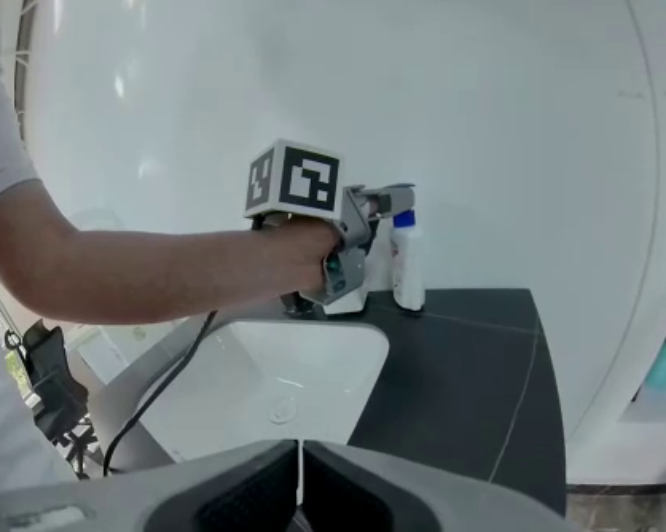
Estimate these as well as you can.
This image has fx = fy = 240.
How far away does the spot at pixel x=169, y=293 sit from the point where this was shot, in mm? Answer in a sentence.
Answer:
From the lens, the spot at pixel x=169, y=293 is about 158 millimetres away.
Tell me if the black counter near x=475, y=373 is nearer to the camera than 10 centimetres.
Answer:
Nope
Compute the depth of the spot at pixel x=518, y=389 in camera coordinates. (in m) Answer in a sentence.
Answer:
The camera sees the spot at pixel x=518, y=389 at a depth of 0.187 metres.
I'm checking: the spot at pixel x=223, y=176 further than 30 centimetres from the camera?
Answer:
Yep
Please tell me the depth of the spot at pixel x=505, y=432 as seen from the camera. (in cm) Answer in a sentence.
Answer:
From where the picture was taken, the spot at pixel x=505, y=432 is about 15.4 centimetres away.
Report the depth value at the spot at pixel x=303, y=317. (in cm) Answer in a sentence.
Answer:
In this image, the depth of the spot at pixel x=303, y=317 is roughly 44.5 centimetres.
